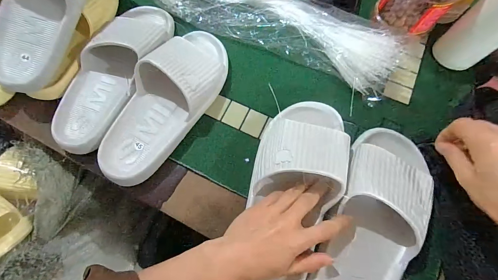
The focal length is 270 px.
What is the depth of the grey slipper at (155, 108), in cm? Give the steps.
Edges: (214, 36), (102, 174)
Actual size parallel to the image plane ≈ 25.2 cm
Apparent size = √((214 − 102)² + (174 − 36)²) = 178 px
Distance = focal length × actual size / apparent size = 270 × 25.2 / 178 = 38.2 cm
